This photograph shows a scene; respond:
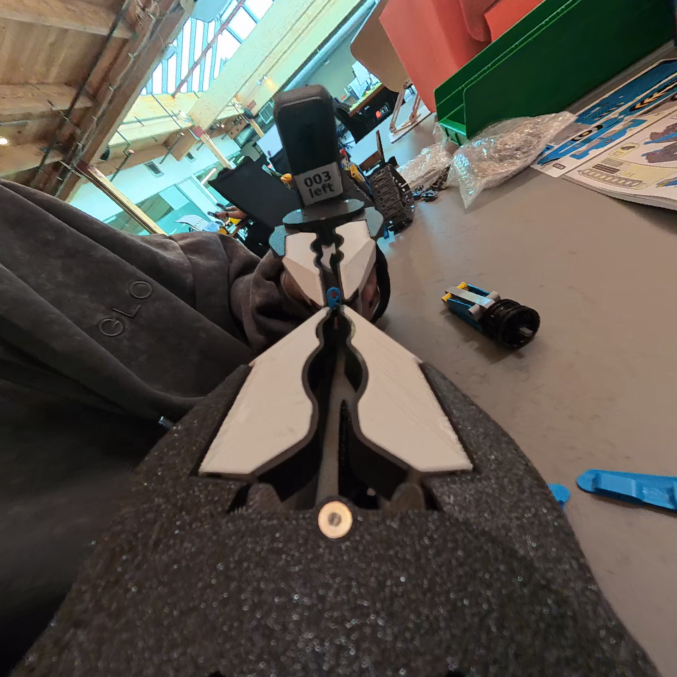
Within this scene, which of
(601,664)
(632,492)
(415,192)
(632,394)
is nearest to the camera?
(601,664)

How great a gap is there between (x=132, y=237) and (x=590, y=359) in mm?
450

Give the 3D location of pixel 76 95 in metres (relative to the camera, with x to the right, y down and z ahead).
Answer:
(-3.481, -3.237, 3.776)

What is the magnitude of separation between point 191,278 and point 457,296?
0.316m

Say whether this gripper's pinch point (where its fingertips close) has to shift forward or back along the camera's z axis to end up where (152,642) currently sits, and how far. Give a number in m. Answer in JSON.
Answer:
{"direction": "back", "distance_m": 0.114}

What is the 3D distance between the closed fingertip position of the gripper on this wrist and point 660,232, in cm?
23.6

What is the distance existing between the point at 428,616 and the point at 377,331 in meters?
0.082

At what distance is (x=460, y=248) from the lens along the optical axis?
329mm

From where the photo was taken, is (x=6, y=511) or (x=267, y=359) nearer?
(x=267, y=359)

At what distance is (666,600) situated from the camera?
0.339 feet

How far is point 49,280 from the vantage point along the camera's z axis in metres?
0.270

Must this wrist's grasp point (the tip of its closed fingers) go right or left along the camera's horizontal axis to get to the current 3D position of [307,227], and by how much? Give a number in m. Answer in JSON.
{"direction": "left", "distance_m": 0.025}

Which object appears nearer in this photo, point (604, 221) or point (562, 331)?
point (562, 331)

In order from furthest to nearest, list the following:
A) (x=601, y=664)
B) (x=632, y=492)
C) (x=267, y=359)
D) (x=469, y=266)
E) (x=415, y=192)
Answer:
(x=415, y=192)
(x=469, y=266)
(x=632, y=492)
(x=267, y=359)
(x=601, y=664)

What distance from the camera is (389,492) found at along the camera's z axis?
0.233 ft

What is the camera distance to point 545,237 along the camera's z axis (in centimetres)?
26.0

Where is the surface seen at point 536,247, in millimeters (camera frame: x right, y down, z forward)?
(180, -83, 259)

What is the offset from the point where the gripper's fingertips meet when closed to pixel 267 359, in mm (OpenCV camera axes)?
(-23, 22, -55)

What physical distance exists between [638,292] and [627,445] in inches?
4.10

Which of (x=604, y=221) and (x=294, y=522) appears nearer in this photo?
(x=294, y=522)

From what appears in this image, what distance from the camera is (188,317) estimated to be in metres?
0.332

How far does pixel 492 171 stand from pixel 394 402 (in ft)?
1.250

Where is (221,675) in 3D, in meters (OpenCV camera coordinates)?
(-0.015, 0.044, 0.037)

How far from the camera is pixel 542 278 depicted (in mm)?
231

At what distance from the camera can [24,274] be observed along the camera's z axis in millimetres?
259

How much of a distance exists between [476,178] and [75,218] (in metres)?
0.469

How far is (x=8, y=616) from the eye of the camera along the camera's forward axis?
6.53 inches
